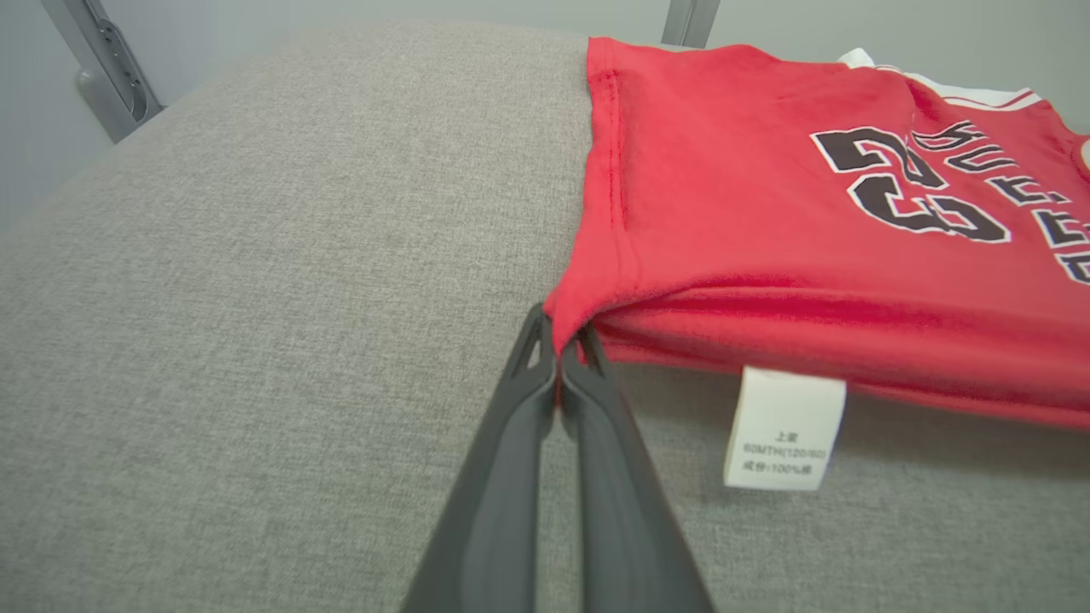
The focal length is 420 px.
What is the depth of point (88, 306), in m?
0.15
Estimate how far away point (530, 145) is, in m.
0.23
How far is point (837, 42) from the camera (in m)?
0.64
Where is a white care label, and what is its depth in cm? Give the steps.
Location: (788, 411)
Opposite edges: (773, 488), (796, 375)
Apparent size = sqrt((796 - 773)^2 + (488 - 375)^2) = 115 px
True size ≈ 3.1 cm
Distance = focal length * true size / apparent size = 420 * 3.1 / 115 = 11.3 cm
